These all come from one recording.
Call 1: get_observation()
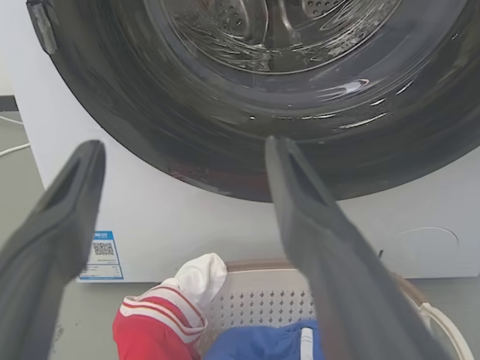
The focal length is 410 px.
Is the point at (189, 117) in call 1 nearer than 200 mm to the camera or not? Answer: No
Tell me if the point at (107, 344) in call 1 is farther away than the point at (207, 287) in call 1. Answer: Yes
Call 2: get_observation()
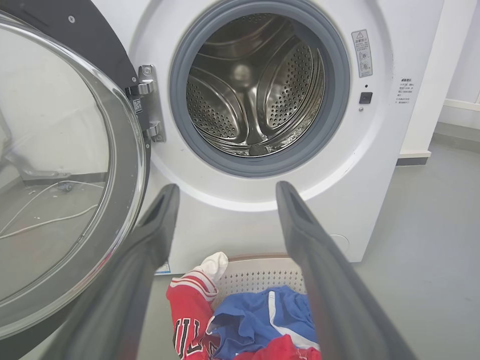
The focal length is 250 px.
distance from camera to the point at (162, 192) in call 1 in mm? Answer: 515
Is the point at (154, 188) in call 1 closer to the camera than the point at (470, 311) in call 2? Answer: Yes
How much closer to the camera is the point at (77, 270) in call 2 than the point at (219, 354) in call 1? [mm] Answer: 162
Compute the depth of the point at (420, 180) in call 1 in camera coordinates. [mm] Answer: 521
